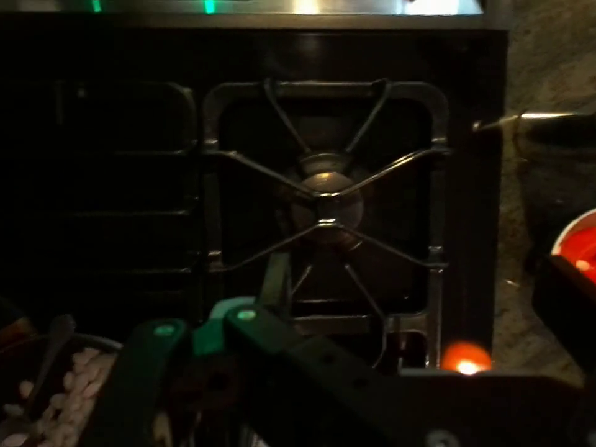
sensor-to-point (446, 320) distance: 45 cm
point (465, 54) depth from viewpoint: 43 cm
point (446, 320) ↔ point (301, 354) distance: 40 cm
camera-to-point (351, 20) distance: 41 cm
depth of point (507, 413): 8 cm
